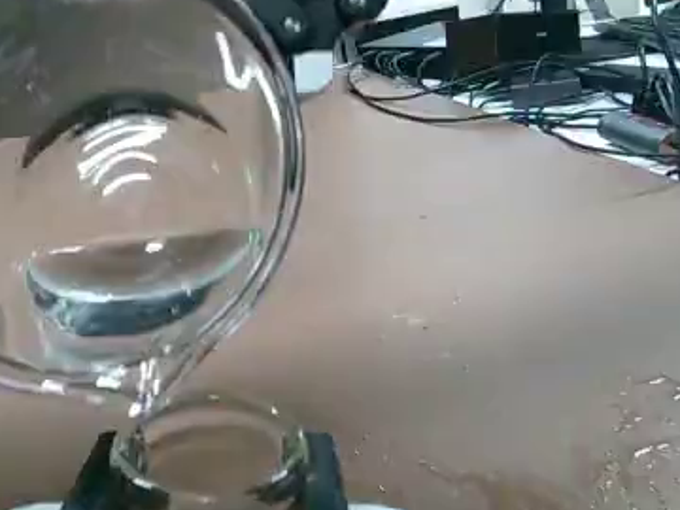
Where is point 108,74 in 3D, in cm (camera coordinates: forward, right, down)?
(18.7, -6.1, -4.8)

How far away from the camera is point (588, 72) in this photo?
3.195 feet

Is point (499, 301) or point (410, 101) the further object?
point (410, 101)

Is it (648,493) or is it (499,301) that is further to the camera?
(499,301)

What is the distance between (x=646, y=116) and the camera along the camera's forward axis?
0.76 m

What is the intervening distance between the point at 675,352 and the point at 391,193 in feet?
1.13

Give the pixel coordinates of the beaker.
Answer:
(67, 225)

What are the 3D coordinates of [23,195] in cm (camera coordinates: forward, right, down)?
(18.8, -8.5, -1.6)

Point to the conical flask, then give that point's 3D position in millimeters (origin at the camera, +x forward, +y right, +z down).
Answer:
(210,444), at (153, -27, 40)

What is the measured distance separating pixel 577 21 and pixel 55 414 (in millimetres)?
967

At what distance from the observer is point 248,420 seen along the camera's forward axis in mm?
158

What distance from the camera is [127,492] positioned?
133 mm

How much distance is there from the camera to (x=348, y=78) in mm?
1258

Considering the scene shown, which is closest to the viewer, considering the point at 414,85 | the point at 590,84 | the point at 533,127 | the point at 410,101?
the point at 533,127

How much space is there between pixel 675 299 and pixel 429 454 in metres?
0.21

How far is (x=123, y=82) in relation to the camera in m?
0.19

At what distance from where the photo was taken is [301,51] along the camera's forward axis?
0.21 meters

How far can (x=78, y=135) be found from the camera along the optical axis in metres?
0.19

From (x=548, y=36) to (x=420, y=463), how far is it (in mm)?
850
